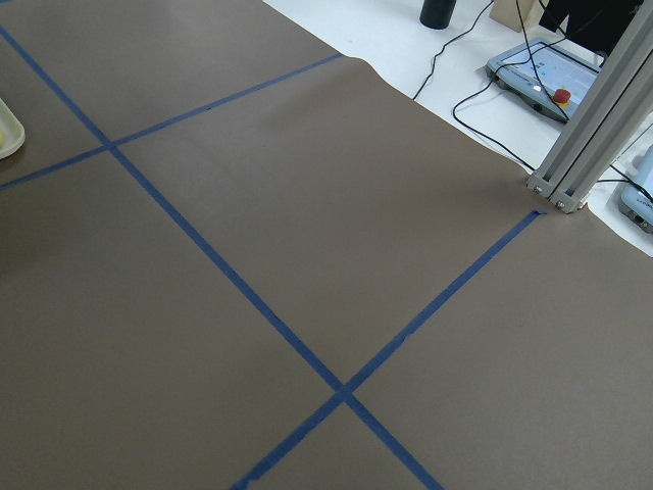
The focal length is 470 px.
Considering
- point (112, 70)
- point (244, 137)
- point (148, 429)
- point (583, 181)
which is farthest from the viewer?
point (112, 70)

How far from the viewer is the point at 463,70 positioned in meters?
0.995

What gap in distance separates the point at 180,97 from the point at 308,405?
17.86 inches

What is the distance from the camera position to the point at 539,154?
0.845 metres

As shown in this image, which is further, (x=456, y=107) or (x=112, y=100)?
(x=456, y=107)

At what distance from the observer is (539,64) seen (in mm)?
980

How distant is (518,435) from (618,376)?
5.19 inches

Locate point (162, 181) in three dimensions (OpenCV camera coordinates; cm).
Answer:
(-18.9, -7.1, 54.0)

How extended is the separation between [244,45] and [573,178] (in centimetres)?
51.9

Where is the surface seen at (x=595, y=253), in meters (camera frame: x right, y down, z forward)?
(0.315, 0.012, 0.554)

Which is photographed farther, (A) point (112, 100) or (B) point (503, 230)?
(A) point (112, 100)

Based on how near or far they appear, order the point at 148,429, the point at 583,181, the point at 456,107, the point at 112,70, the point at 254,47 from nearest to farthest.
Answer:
1. the point at 148,429
2. the point at 583,181
3. the point at 112,70
4. the point at 254,47
5. the point at 456,107

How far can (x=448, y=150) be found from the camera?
0.644m

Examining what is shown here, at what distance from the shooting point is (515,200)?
59.5cm

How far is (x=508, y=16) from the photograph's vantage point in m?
1.137

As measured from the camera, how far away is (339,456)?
0.375 meters

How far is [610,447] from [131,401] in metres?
0.409

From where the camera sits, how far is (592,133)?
516 millimetres

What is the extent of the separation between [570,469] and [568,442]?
22 millimetres

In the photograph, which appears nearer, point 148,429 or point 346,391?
point 148,429

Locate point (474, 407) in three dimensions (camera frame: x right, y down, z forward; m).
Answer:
(0.130, 0.145, 0.416)

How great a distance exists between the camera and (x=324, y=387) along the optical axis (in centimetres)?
41.0

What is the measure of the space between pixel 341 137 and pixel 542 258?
292 millimetres
